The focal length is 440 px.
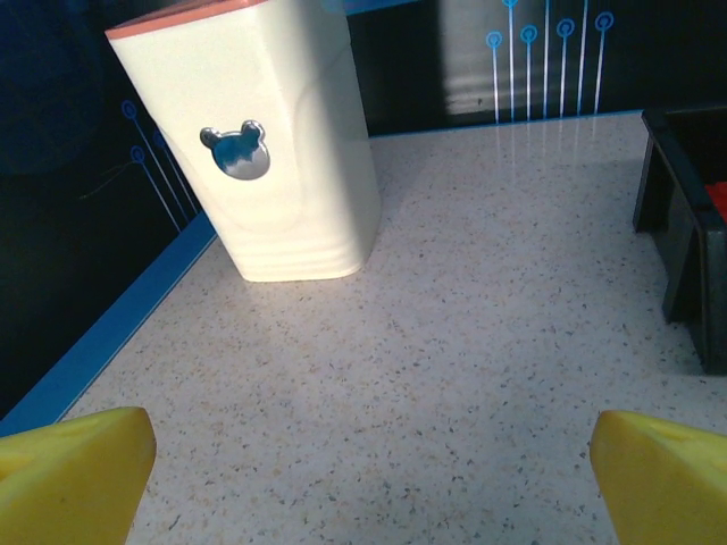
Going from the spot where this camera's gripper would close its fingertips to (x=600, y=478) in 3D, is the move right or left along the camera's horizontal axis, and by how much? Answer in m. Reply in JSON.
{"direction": "right", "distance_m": 0.047}

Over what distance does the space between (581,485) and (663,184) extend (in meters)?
0.199

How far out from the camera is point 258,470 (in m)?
0.243

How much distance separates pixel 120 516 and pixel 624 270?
0.311 meters

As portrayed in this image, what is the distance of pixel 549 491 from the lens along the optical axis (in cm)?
20.1

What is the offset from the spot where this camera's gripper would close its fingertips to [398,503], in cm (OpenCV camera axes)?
(1.6, 7.8, 11.9)

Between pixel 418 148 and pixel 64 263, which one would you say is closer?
pixel 64 263

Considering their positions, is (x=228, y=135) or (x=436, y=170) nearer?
(x=228, y=135)

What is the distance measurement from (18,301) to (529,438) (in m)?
0.391

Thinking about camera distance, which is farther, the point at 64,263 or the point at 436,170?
the point at 436,170

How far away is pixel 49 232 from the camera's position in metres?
0.375

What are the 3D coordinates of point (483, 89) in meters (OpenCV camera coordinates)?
(0.145, -0.221, 0.532)

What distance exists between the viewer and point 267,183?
308 mm

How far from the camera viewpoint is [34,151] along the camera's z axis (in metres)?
0.362

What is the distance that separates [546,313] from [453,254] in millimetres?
91

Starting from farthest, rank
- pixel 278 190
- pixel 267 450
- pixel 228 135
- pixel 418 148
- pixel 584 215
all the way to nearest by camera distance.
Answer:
pixel 418 148
pixel 584 215
pixel 278 190
pixel 228 135
pixel 267 450

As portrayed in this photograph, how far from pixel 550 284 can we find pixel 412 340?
0.103 m

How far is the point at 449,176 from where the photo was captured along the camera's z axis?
1.476 ft

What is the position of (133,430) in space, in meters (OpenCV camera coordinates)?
(-0.046, 0.032, 0.087)

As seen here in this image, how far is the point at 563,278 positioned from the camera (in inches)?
11.93

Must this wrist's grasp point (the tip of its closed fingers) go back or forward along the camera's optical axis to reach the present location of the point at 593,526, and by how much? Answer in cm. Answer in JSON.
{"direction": "forward", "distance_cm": 9.4}

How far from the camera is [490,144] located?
1.595ft

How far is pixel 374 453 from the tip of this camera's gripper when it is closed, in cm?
15.5

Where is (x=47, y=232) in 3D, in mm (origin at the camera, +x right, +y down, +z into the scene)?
(-270, -34, 374)

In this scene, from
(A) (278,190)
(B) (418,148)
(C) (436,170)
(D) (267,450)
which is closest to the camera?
(D) (267,450)

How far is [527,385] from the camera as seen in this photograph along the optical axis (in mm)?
246

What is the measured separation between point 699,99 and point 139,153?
607 mm
